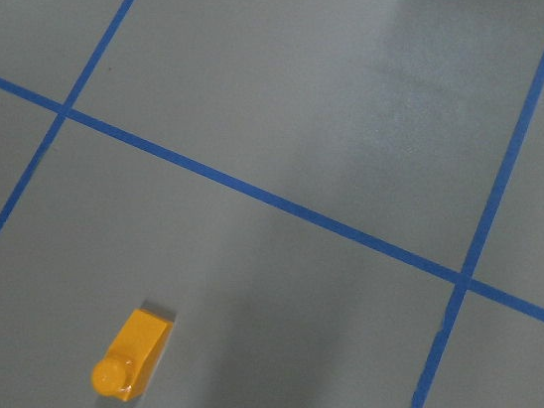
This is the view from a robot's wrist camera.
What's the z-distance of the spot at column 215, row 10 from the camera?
I'd estimate 459 mm.
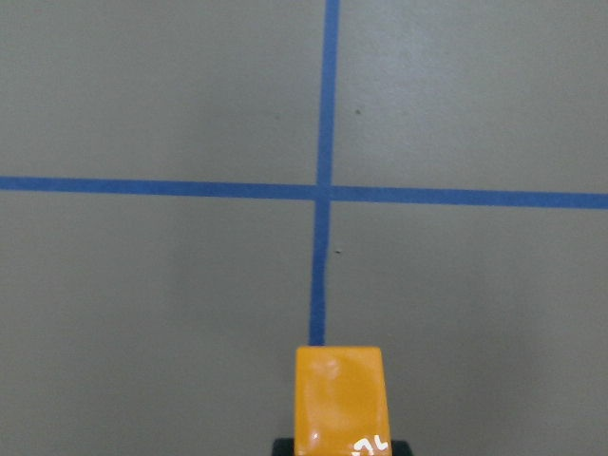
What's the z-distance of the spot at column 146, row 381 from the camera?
I'd estimate 267 mm.
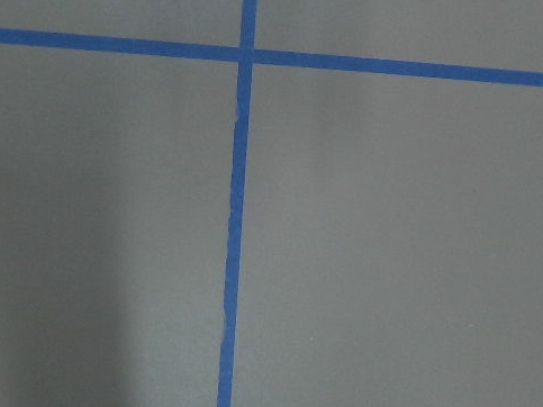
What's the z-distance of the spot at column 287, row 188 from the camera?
I'd estimate 374 mm.
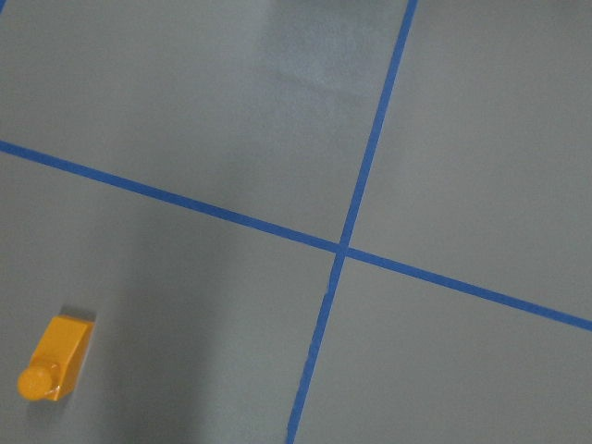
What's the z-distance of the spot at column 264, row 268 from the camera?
I'd estimate 424 mm.
